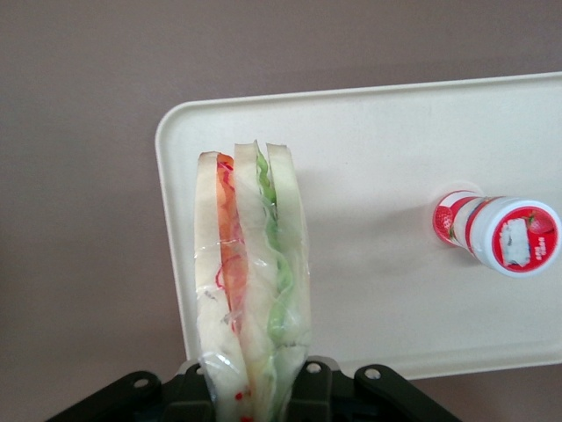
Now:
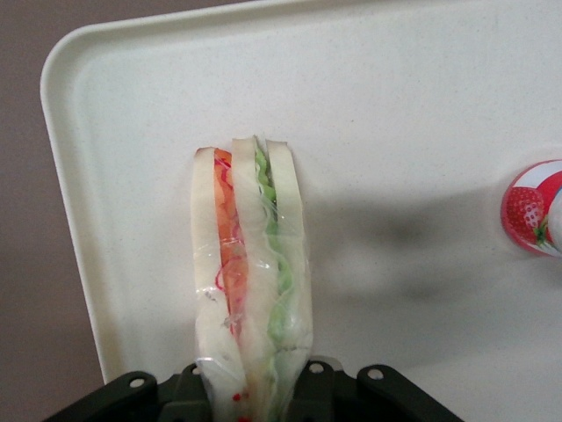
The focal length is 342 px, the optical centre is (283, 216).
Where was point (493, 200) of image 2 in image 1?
[428, 213]
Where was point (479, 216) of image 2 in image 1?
[420, 222]
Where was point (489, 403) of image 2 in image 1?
[424, 338]
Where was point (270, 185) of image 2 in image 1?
moved
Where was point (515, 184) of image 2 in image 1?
[440, 204]
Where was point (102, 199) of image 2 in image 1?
[186, 206]
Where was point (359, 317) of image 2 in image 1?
[347, 284]
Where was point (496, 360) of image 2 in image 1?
[429, 311]
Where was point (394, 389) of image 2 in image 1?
on the gripper
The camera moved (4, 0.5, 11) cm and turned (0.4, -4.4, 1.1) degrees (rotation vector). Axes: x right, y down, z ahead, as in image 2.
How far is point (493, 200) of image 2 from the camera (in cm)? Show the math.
Same point in image 1: (428, 213)
Lens distortion: small
With the camera's turn undone = (428, 213) rotated by (-0.4, 4.4, -1.1) degrees = (460, 212)
Parallax in x = 460 − 493 = -33 px
Pixels from centre = 460 − 283 = 177 px
Depth = (focal length × move right − pixels from centre × move ahead) / parallax = (342 × 4 − 177 × 11) / (-33) = (1368 − 1947) / (-33) = -579 / (-33) = 17.5 cm
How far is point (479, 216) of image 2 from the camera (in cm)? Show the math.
Same point in image 1: (420, 222)
Lens distortion: small
With the camera's turn undone = (420, 222) rotated by (-0.4, 4.4, -1.1) degrees = (452, 222)
Parallax in x = 452 − 479 = -27 px
Pixels from centre = 452 − 283 = 169 px
Depth = (focal length × move right − pixels from centre × move ahead) / parallax = (342 × 4 − 169 × 11) / (-27) = (1368 − 1859) / (-27) = -491 / (-27) = 18.2 cm
